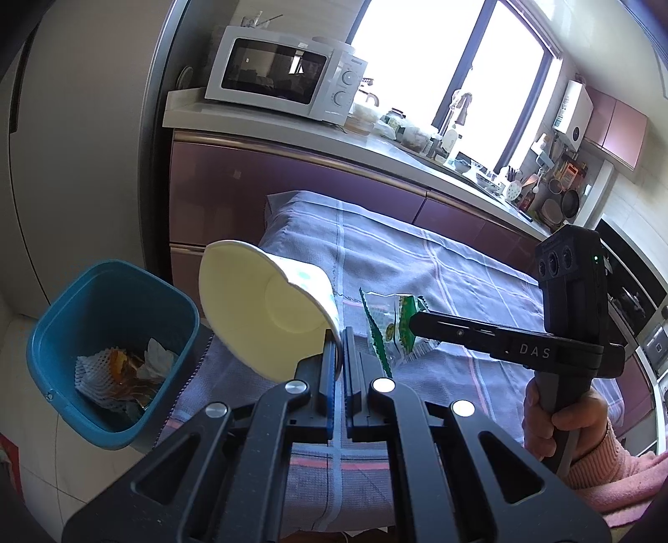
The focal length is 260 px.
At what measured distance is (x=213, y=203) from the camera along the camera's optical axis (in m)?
0.593

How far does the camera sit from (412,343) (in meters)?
0.189

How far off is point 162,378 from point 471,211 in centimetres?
99.9

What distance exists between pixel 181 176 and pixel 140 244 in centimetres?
19.7

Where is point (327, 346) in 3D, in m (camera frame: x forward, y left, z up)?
(0.106, 0.004, -0.032)

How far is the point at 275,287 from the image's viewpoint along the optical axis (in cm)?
14.2

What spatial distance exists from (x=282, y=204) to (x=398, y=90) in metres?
1.131

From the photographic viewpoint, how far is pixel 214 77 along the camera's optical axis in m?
0.523

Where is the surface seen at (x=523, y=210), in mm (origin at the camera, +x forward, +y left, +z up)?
(1601, -1474, 472)

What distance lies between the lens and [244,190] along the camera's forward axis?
594 millimetres

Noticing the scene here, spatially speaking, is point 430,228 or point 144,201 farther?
point 430,228

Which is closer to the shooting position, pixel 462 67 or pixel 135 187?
pixel 135 187

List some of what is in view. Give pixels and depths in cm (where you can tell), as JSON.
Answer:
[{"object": "matt blue plastic bin", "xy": [112, 346]}, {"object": "paper cup", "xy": [267, 309], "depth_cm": 14.4}]

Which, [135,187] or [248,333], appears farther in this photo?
[135,187]

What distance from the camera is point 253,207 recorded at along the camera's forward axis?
633 mm

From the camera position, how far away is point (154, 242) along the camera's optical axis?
586 mm

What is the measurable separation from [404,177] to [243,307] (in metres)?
0.671

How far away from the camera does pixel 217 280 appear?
0.419ft
